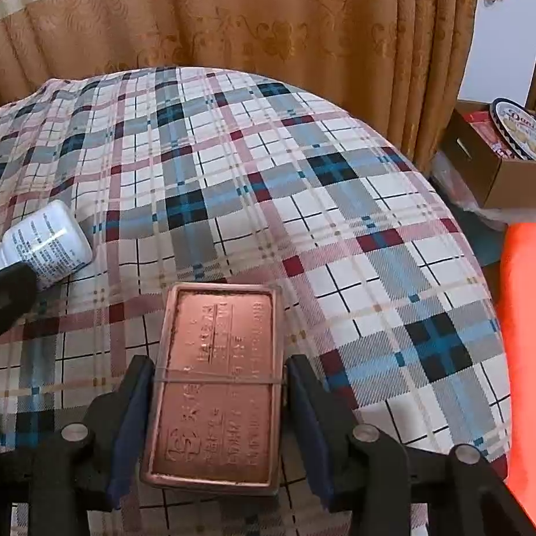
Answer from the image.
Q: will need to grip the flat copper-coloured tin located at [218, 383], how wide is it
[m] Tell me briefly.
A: For the flat copper-coloured tin located at [218, 383], the width is 0.04 metres.
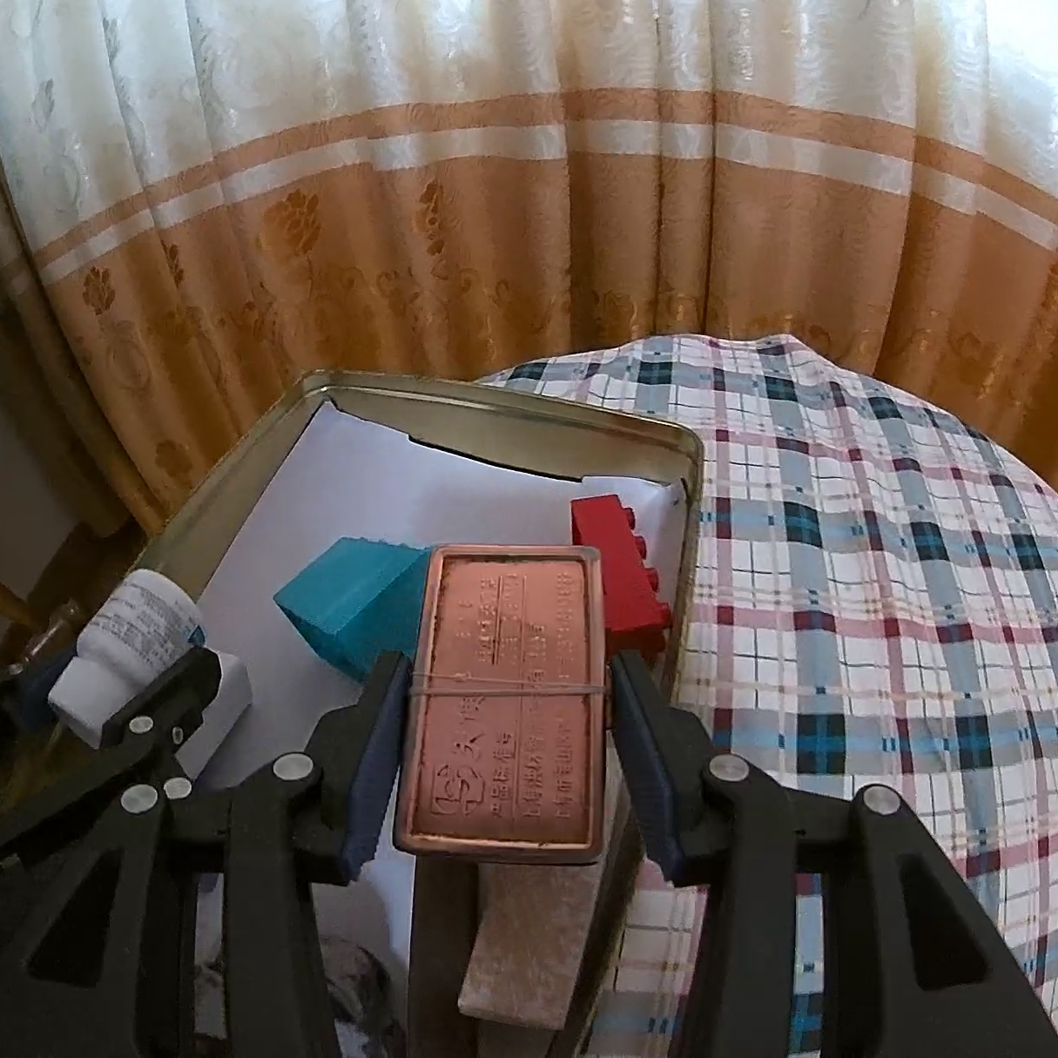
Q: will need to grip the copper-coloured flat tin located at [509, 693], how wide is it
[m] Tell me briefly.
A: For the copper-coloured flat tin located at [509, 693], the width is 0.04 metres.
